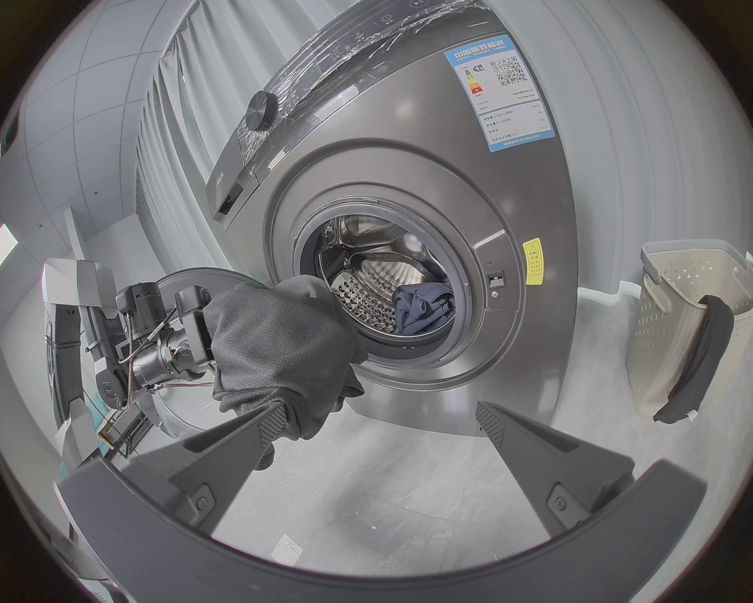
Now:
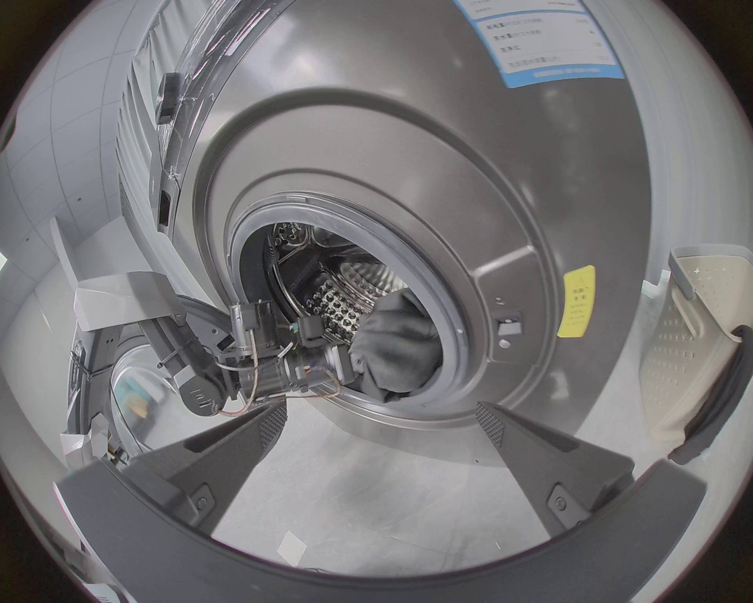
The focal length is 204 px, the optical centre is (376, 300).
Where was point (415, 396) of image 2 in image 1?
[433, 352]
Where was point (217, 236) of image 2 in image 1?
[283, 224]
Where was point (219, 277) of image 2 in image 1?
[273, 258]
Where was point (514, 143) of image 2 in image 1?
[491, 178]
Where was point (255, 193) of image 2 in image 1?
[334, 194]
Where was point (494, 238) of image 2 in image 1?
[483, 226]
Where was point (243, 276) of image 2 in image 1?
[302, 257]
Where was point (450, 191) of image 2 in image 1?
[460, 201]
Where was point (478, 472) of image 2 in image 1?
[482, 445]
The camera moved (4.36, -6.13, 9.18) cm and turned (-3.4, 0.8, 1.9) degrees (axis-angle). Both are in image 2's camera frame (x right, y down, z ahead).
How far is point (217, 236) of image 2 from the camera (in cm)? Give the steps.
In image 1: (283, 224)
Lens distortion: too large to triangulate
Depth ≈ 22.3 cm
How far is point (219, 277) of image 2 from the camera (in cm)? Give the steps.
In image 1: (273, 258)
Lens distortion: too large to triangulate
Depth ≈ 29.1 cm
